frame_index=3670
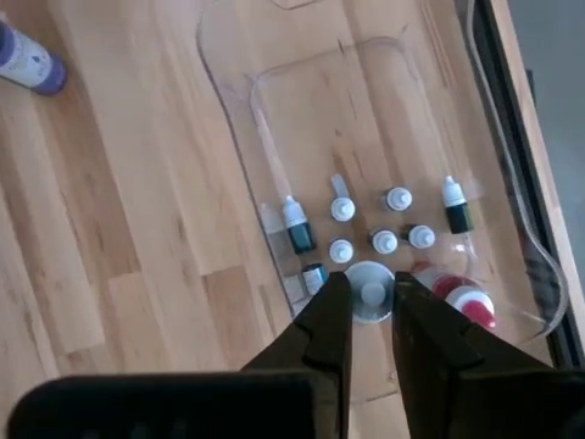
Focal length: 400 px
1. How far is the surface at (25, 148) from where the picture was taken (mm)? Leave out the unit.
344
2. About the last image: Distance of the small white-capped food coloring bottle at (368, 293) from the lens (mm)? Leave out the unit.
105
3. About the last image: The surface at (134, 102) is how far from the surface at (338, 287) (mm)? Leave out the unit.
306
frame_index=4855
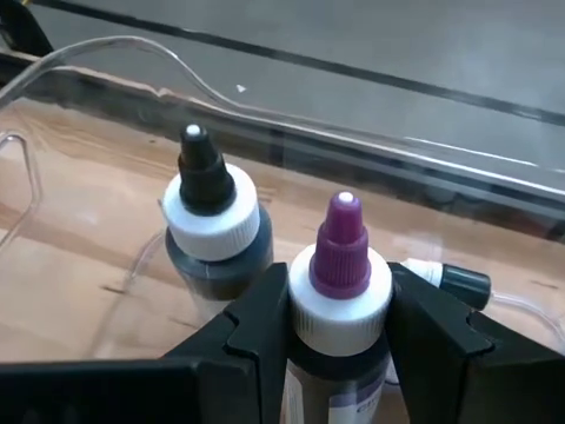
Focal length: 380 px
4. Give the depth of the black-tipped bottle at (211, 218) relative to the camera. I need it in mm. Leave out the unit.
113
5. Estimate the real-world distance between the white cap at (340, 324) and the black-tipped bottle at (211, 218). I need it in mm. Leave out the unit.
50
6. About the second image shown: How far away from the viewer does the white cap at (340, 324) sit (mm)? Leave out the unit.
85
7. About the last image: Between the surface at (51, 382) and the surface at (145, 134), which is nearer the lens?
surface at (51, 382)
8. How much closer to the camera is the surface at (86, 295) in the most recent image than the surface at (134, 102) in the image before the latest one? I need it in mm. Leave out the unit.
140
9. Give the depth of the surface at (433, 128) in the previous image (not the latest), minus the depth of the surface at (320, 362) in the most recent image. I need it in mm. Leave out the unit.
238
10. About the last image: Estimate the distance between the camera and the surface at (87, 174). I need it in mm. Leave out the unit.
245
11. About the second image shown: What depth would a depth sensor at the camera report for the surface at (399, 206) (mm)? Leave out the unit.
229
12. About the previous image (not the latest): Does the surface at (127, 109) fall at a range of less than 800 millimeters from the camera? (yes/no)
Yes
